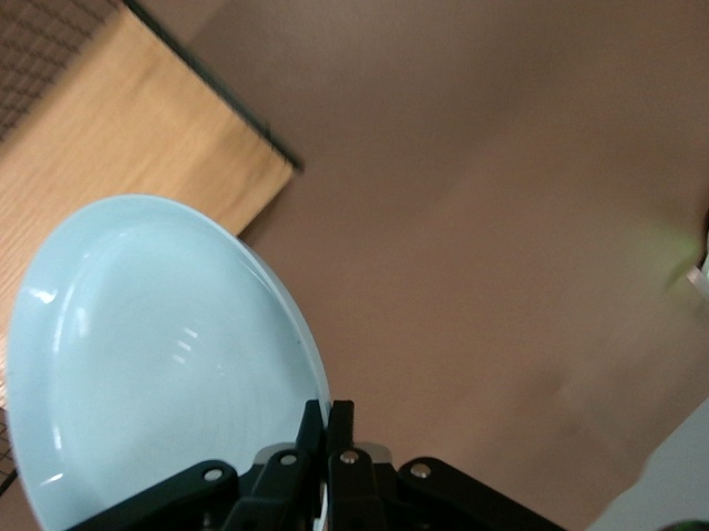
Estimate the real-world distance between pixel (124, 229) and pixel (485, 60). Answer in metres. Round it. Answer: Estimated: 0.44 m.
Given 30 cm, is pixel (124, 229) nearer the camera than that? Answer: Yes.
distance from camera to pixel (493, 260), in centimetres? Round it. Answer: Close to 54 cm.
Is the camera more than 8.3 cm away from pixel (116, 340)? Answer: Yes.
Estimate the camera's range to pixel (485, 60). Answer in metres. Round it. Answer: Looks like 0.48 m.
